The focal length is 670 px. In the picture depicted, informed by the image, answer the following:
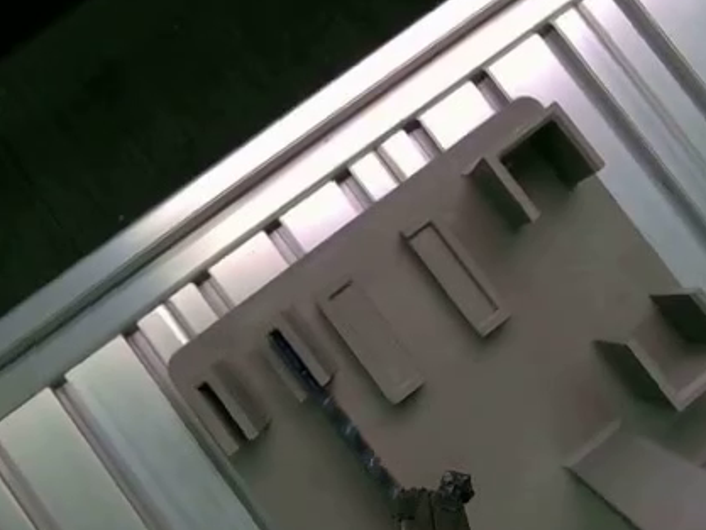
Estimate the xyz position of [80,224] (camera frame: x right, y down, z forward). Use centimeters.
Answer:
(-44.7, -6.7, 111.9)

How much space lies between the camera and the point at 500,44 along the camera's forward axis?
0.309 metres

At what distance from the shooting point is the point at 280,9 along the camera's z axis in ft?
3.686

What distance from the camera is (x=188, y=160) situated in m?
1.116

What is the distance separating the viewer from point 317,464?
0.297m

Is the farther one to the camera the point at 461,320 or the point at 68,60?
the point at 68,60

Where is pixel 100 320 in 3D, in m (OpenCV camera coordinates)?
(-0.114, 0.025, 0.309)

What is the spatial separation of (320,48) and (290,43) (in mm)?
52

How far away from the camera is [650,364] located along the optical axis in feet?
0.840

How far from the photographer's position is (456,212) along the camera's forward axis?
29.9cm

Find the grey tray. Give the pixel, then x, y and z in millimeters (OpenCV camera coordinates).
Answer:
[557,383], at (91, 52, 295)

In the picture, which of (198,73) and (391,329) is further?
(198,73)

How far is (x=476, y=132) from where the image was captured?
0.302 metres

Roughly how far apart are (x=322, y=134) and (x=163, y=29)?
932mm

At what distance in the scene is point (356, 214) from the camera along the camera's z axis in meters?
0.307

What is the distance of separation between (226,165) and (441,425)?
15.2 cm

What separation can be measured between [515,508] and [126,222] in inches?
37.40
